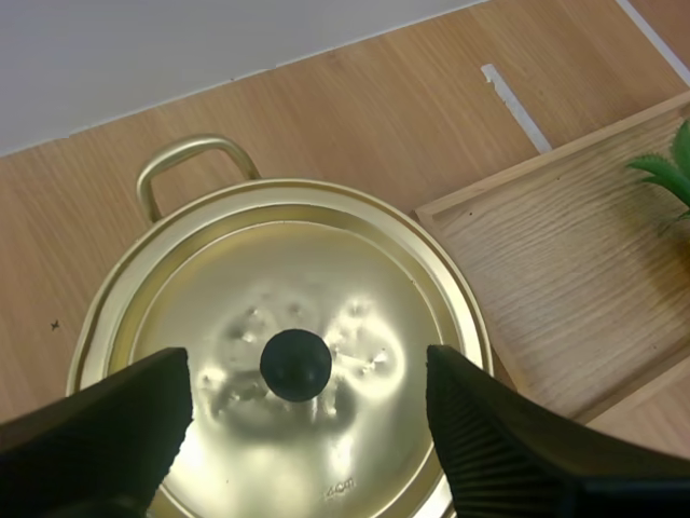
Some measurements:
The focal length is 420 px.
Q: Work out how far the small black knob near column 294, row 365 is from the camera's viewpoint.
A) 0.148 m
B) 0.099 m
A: A
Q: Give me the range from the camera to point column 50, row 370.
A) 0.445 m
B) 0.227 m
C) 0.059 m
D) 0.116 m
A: B
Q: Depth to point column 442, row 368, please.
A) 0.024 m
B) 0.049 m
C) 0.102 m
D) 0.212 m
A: C
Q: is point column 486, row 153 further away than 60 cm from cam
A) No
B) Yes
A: A
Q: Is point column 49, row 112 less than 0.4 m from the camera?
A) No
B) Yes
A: B
